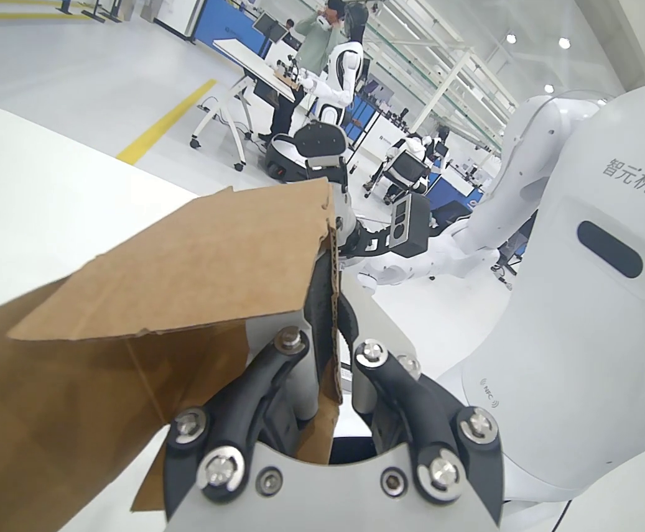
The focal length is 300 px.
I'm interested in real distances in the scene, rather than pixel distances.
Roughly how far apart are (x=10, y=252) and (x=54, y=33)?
3.845 m

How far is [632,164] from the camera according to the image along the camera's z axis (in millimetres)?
210

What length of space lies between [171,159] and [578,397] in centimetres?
257.7

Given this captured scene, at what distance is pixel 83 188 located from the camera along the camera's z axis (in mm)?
517

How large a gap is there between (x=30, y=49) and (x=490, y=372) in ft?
12.091

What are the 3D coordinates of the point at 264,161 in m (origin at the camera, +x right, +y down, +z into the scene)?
(-0.584, -1.057, 3.038)

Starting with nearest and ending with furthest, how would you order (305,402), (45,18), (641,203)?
(305,402) < (641,203) < (45,18)

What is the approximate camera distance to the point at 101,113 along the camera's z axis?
217.0 centimetres

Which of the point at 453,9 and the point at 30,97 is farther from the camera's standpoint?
the point at 453,9

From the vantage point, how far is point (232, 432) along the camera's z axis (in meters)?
0.067

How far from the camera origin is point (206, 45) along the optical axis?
212.64 inches

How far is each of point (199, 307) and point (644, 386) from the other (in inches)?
13.35

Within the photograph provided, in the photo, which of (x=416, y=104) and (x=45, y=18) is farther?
(x=416, y=104)

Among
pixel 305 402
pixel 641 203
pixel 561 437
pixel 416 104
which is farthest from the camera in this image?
pixel 416 104

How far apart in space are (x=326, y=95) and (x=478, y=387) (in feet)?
8.512

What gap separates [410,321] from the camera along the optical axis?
244.4 cm

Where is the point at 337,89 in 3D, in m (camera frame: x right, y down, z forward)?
(0.123, -1.495, 2.514)

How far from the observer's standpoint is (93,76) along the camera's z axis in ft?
8.202

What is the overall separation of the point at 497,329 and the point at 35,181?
734 mm

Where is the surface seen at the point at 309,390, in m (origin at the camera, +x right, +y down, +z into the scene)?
(-0.004, 0.041, 0.096)

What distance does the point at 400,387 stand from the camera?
0.254ft

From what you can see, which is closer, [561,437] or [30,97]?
[561,437]

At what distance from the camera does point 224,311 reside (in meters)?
0.072
